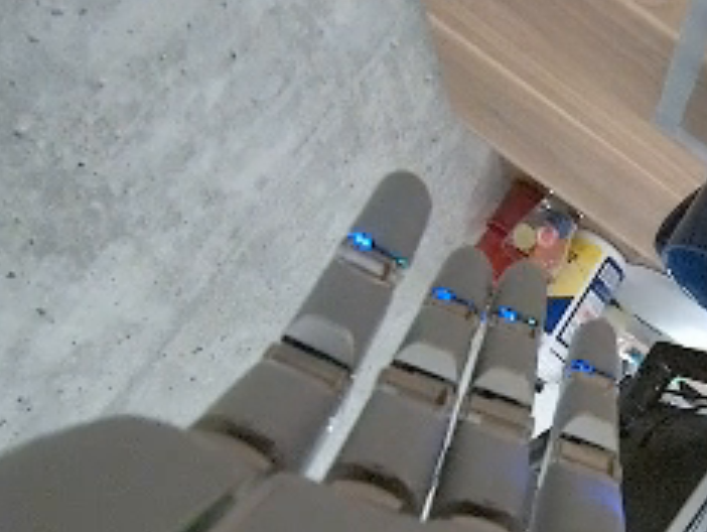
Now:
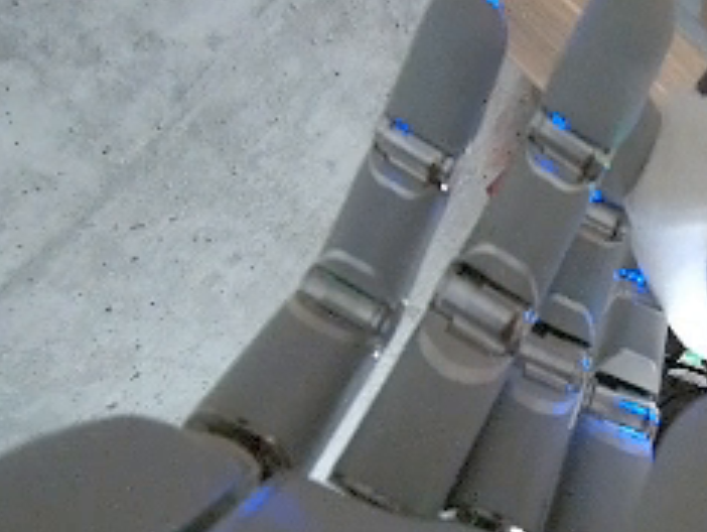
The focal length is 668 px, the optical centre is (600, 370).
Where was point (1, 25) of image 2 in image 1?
[113, 211]
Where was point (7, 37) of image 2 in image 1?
[117, 220]
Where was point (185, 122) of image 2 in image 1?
[238, 254]
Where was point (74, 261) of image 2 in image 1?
[149, 390]
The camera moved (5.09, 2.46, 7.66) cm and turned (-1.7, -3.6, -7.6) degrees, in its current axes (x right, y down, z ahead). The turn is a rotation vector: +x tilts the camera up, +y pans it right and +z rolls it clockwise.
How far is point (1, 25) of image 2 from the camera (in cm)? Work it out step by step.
Match in image 1: (113, 211)
Lens distortion: small, but non-square pixels can throw off triangulation
Depth ≈ 33.3 cm
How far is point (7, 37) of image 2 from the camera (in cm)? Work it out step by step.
Match in image 1: (117, 220)
Lens distortion: small, but non-square pixels can throw off triangulation
Depth ≈ 34.0 cm
